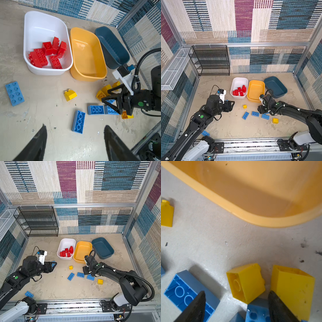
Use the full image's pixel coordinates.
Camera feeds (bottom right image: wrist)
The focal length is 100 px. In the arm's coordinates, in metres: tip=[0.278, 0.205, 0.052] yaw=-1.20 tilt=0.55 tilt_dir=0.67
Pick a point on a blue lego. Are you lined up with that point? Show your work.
Blue lego: at (257, 315)
Spot straight below the gripper: (239, 290)
Offset right in the image: about 0.021 m
Offset up in the image: about -0.023 m
Image right, in the arm's axes = (cos(yaw), sin(yaw)) = (cos(-1.20), sin(-1.20)) = (0.362, -0.932)
Image up, in the arm's axes = (-sin(yaw), cos(yaw)) = (0.932, 0.362)
Move = offset right * image right + offset up * image up = 0.021 * (0.362, -0.932) + (-0.023) * (0.932, 0.362) = (-0.014, -0.028) m
Goal = tip + move = (0.278, 0.205) + (-0.014, -0.028) = (0.264, 0.177) m
Length of the move = sqrt((-0.014)^2 + (-0.028)^2) = 0.031 m
Lined up (within 0.02 m)? 0.031 >= 0.02, so no
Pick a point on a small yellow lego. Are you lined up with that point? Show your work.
Small yellow lego: at (245, 282)
Spot straight below the gripper: (239, 290)
Offset right in the image: about 0.009 m
Offset up in the image: about 0.013 m
Image right, in the arm's axes = (cos(yaw), sin(yaw)) = (cos(-1.20), sin(-1.20)) = (0.362, -0.932)
Image up, in the arm's axes = (-sin(yaw), cos(yaw)) = (0.932, 0.362)
Move = offset right * image right + offset up * image up = 0.009 * (0.362, -0.932) + 0.013 * (0.932, 0.362) = (0.015, -0.004) m
Goal = tip + move = (0.278, 0.205) + (0.015, -0.004) = (0.293, 0.201) m
Length of the move = sqrt(0.015^2 + (-0.004)^2) = 0.016 m
Lined up (within 0.02 m)? 0.016 < 0.02, so yes
